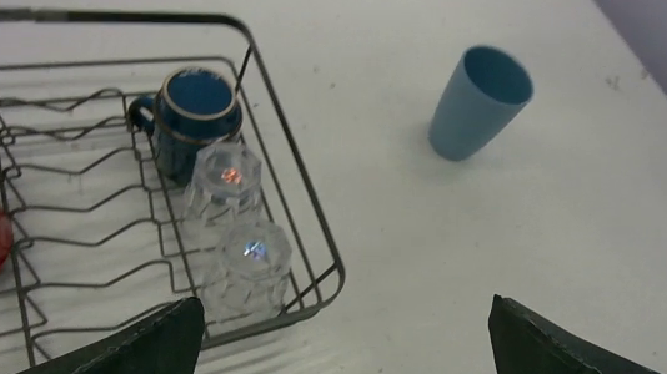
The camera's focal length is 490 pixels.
- To hold on to the blue cup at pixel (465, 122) for as long as possible while panning, which way should the camera go, right or left?
- right
- Suppose you trimmed away the left half of the picture. Would most of the blue cup remain?
- yes
